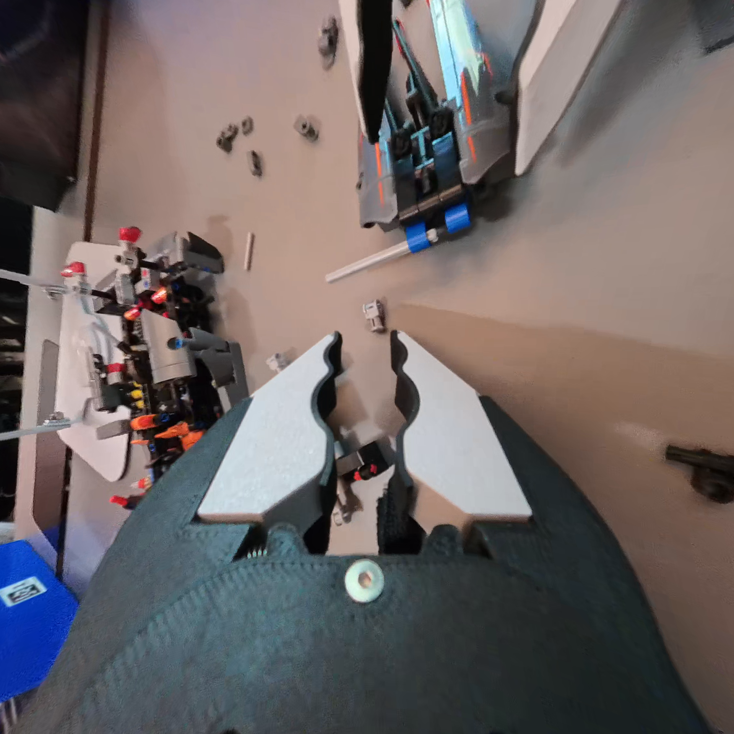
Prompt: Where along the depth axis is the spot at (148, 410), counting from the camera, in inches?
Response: 8.3 in

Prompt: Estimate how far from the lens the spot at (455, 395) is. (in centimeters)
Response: 9.4 cm

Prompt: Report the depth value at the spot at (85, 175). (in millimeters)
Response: 329 mm

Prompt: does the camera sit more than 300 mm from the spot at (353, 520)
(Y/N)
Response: N

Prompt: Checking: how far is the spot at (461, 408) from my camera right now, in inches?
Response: 3.5 in

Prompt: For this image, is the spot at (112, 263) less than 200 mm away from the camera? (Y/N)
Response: N

